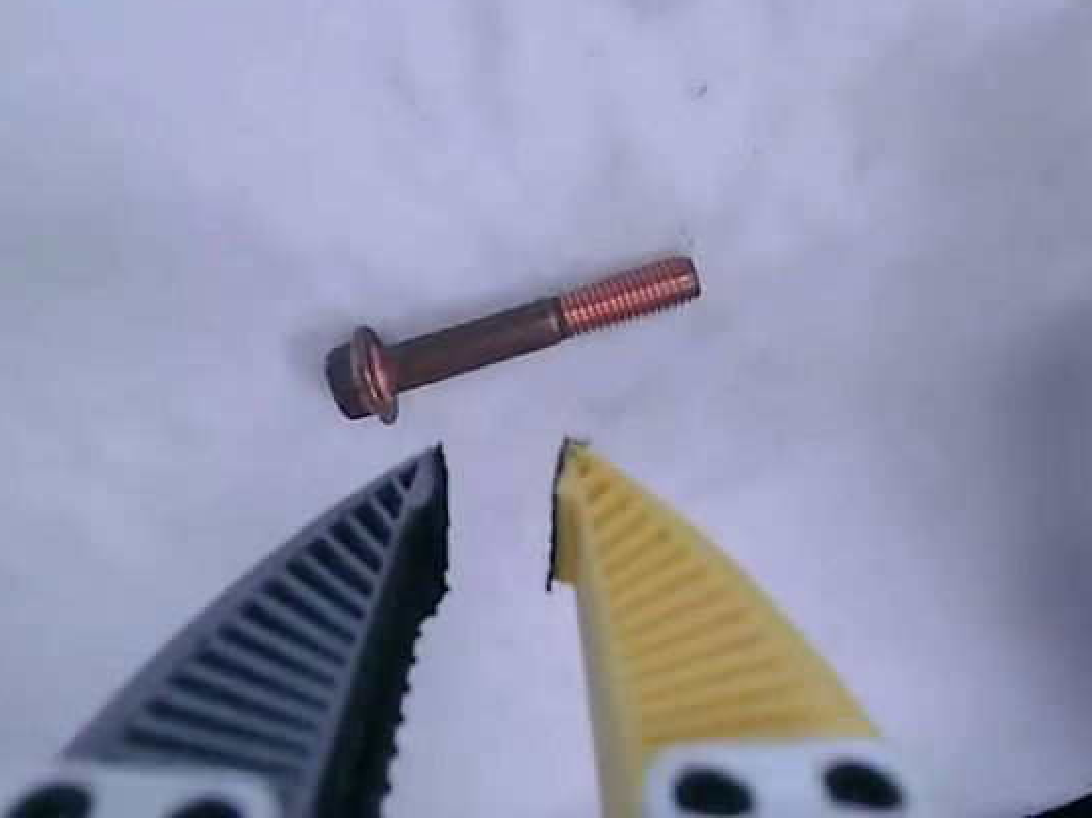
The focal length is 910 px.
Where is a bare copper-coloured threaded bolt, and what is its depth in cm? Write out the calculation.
Pixel: (513, 335)
Opposite edges: (330, 384), (680, 304)
Size in pixels = √((680 - 330)² + (384 - 304)²) = 359 px
True size ≈ 7.4 cm
Depth = focal length × true size / size in pixels = 910 × 7.4 / 359 = 18.8 cm
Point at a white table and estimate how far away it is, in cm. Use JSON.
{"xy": [108, 90], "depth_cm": 17.0}
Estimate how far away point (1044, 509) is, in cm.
22.0
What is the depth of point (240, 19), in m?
0.165
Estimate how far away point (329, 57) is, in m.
0.168
